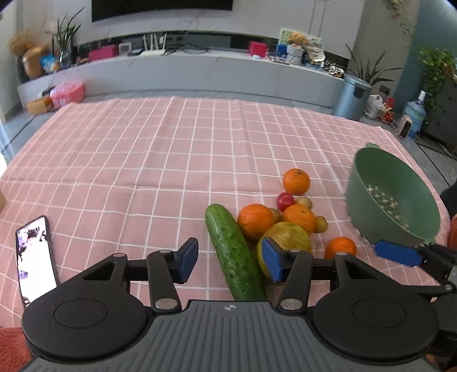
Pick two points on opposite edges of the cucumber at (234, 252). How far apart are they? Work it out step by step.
True size ≈ 3.5 cm
Edges: (218, 259), (249, 247)
Apparent size = √((249 - 218)² + (259 - 247)²) = 33 px
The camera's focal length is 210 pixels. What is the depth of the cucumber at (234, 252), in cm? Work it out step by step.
Depth = focal length · true size / apparent size = 210 · 3.5 / 33 = 22.3 cm
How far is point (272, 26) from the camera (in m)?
1.357
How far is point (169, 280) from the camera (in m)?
0.075
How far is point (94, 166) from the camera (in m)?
0.318
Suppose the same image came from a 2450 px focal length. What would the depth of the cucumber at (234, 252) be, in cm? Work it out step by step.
Depth = focal length · true size / apparent size = 2450 · 3.5 / 33 = 259.8 cm
